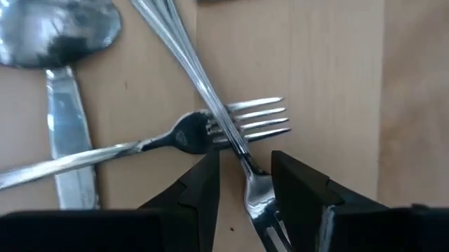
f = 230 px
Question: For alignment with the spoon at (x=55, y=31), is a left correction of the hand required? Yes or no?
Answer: Yes

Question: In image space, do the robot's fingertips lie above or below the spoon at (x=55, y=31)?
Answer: Below

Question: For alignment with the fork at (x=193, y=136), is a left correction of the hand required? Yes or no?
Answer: Yes

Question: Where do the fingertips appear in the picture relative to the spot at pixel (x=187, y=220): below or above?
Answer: Above

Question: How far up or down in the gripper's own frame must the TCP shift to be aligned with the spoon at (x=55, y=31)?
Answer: Up: 60 millimetres

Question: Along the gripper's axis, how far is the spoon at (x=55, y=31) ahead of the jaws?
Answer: 17 millimetres

